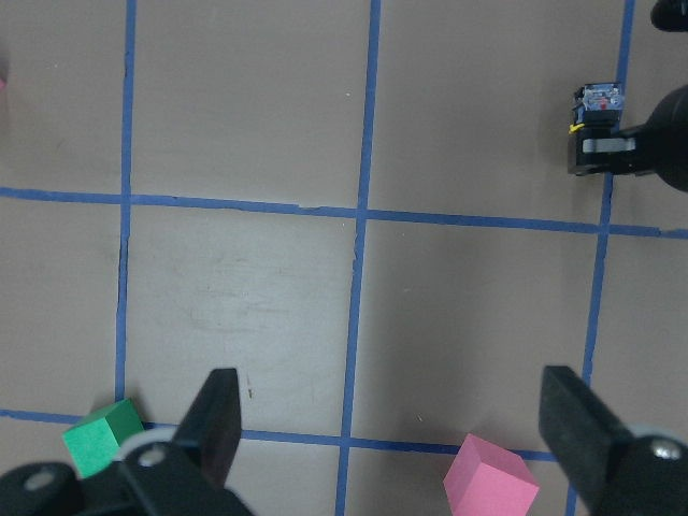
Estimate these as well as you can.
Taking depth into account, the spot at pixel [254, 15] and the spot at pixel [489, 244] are 320 mm apart.
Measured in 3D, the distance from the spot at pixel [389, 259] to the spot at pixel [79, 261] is 317 mm.
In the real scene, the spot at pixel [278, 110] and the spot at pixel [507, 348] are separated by 329 mm, point to point.
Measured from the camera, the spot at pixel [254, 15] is 485 mm away.
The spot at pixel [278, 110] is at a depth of 493 mm.
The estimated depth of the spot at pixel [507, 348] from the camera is 507 mm.
